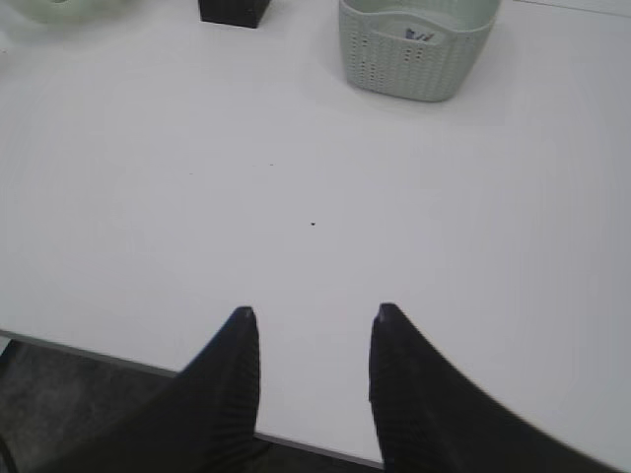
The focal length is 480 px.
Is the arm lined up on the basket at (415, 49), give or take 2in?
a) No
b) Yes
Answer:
a)
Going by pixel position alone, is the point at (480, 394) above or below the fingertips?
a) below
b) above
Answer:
a)
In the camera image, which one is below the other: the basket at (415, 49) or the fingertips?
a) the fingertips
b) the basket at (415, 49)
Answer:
a)
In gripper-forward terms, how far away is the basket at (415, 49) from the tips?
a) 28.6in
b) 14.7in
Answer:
b)
